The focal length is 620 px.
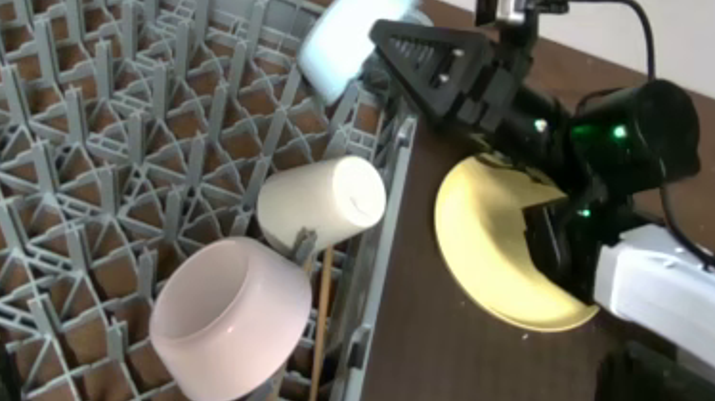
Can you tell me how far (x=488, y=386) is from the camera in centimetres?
55.4

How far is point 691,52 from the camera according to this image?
76.7 centimetres

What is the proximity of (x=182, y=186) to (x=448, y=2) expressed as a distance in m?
0.421

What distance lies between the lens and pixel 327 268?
538mm

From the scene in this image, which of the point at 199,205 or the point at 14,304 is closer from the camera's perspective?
the point at 14,304

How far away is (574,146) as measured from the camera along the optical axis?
459mm

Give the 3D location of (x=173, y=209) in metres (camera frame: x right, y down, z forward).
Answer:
(-0.159, 0.007, 0.524)

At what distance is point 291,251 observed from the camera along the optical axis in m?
0.498

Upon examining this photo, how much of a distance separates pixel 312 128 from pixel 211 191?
126mm

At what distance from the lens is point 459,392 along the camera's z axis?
545 mm

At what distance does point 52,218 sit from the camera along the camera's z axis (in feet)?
1.632

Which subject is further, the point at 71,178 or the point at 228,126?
the point at 228,126

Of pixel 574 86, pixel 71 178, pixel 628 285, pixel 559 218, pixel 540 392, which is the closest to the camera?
pixel 628 285

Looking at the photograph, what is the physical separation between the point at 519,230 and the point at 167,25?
40.6cm

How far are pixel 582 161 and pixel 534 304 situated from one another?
18.1 centimetres

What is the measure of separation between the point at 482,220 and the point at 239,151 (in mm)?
241

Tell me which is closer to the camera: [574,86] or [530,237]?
[530,237]

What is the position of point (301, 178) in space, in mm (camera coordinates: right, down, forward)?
(-46, -18, 493)

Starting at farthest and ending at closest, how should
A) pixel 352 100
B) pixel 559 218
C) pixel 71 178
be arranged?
pixel 352 100 → pixel 71 178 → pixel 559 218

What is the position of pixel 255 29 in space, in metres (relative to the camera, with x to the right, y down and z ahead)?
(-0.106, -0.177, 0.625)

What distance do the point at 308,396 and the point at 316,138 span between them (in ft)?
0.790

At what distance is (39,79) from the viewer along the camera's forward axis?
1.792ft

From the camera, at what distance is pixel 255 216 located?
1.802 ft
